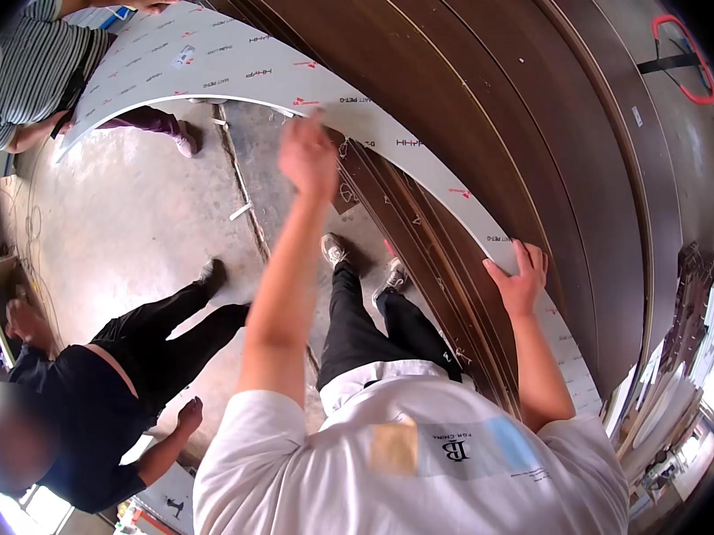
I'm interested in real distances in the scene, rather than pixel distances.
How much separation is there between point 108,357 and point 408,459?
2.532 ft

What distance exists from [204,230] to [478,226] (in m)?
1.428

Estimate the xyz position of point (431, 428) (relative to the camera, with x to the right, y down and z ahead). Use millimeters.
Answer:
(94, 197, 287)

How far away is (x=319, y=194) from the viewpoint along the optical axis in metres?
0.409

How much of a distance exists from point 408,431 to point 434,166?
398 mm

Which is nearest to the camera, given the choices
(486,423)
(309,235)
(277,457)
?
(277,457)

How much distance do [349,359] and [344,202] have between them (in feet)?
1.217

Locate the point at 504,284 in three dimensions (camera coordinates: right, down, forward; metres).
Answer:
(0.279, 0.030, 0.463)

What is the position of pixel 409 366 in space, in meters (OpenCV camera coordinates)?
(0.123, 0.226, 0.594)

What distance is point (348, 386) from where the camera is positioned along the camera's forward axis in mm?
564

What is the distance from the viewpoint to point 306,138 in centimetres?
37.6

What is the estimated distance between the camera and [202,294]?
1.341m

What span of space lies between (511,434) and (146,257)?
73.02 inches

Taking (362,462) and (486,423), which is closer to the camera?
(362,462)

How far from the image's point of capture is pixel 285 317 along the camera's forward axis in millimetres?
370

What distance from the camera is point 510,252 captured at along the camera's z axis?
1.518ft

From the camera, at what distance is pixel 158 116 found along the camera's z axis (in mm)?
886

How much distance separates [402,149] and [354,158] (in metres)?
0.128

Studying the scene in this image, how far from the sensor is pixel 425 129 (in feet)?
1.373

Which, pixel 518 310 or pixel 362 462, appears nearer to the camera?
pixel 362 462

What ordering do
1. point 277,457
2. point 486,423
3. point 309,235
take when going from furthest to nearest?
point 309,235, point 486,423, point 277,457

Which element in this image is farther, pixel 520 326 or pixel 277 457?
pixel 520 326

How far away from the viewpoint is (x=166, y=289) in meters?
1.428
